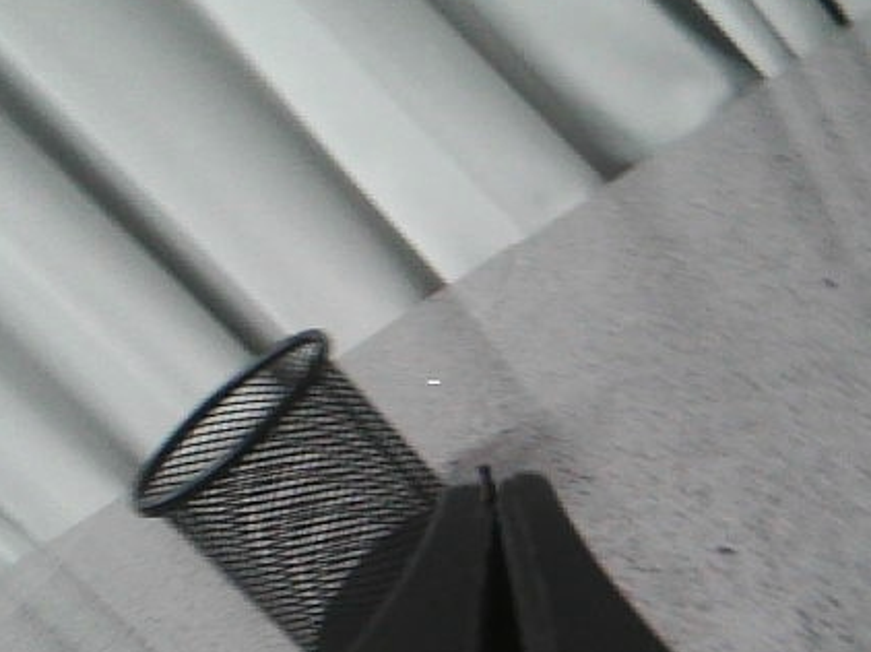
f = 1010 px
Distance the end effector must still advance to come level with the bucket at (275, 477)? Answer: Around 19.0 cm forward.
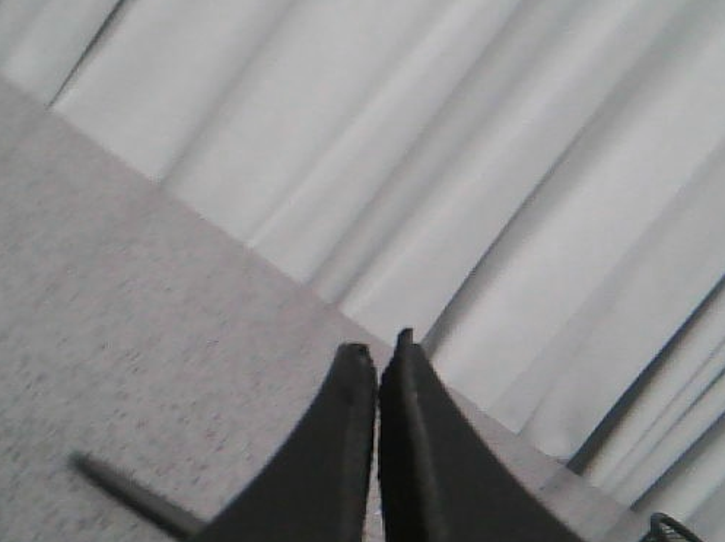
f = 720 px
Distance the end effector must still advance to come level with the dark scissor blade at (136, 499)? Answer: Around 13.5 cm forward.
